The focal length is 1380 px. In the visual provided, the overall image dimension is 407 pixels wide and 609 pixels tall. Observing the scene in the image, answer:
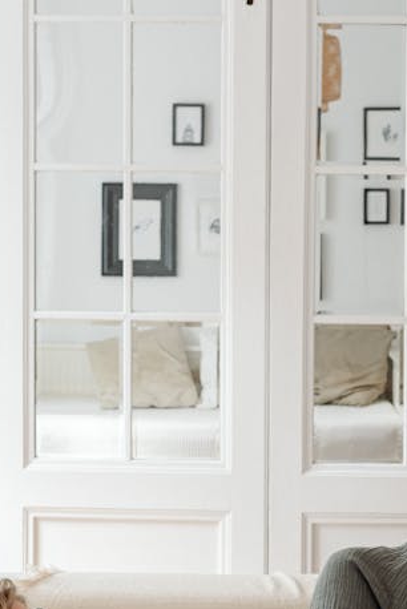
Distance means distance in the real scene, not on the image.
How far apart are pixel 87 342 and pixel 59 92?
64cm

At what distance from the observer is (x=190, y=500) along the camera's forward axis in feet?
11.5

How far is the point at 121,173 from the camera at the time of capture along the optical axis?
11.7ft

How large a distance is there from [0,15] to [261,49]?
0.67 metres

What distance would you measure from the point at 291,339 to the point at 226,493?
16.9 inches

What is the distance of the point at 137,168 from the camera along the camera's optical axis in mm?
3559

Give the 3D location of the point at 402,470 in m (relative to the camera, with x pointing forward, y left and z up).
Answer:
(3.51, -0.51, -0.43)

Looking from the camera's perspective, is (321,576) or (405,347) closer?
(321,576)

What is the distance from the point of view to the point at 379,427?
354 centimetres

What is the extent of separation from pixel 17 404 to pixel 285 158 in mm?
929

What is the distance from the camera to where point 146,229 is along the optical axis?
11.7 ft

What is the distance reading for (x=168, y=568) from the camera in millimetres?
3539

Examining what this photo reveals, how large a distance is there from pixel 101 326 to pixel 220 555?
67 cm

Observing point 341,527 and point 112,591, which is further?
point 341,527

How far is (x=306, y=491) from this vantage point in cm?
350

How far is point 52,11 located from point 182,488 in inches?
49.7

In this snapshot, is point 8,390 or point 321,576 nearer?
point 321,576

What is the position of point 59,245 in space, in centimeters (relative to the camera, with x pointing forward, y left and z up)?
(358, 37, 15)

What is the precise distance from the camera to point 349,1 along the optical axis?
354cm

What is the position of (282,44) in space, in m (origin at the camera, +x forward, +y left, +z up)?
(3.53, -0.20, 0.65)

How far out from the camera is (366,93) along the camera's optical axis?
354 cm
